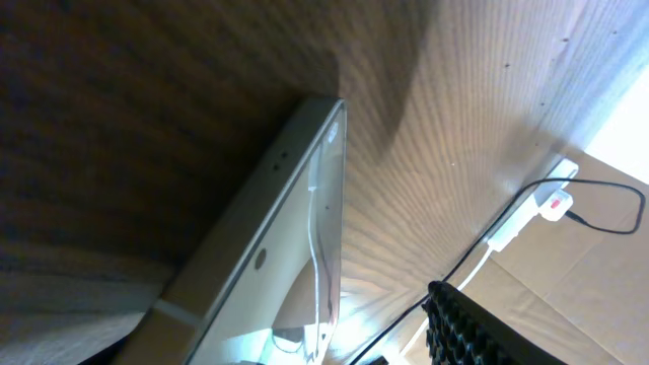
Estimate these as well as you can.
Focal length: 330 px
From the camera's viewpoint, the closer of the spot at pixel (351, 131) and the spot at pixel (315, 147) is the spot at pixel (315, 147).
Comparing the spot at pixel (310, 132) and the spot at pixel (357, 132), the more distant object is the spot at pixel (357, 132).
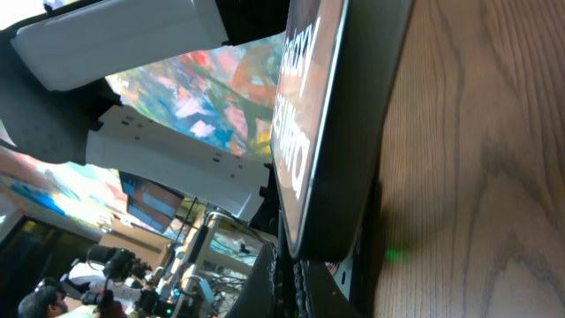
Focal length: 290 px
From the camera's viewpoint, the closer of the spot at pixel (223, 277) and the spot at pixel (17, 202) is the spot at pixel (223, 277).
Comparing the spot at pixel (266, 105) and the spot at pixel (440, 145), the more distant object is the spot at pixel (266, 105).
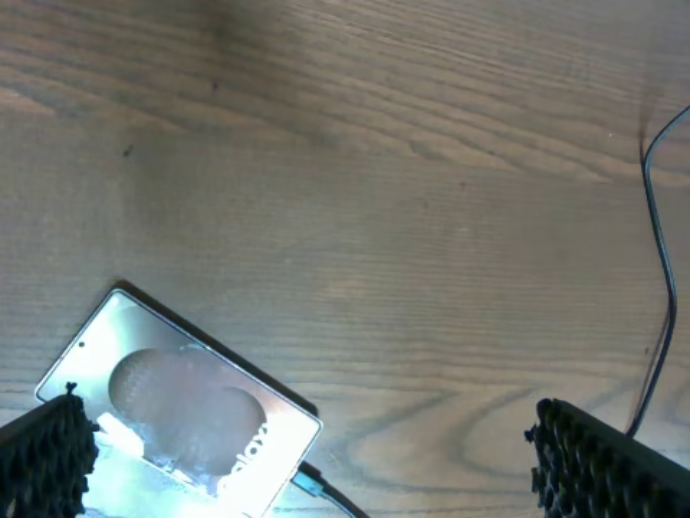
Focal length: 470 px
From the camera's viewpoint, the closer of the spot at pixel (245, 266) and the spot at pixel (659, 29) is the spot at pixel (245, 266).
Comparing the spot at pixel (419, 94) and the spot at pixel (135, 35), the more distant object is the spot at pixel (419, 94).
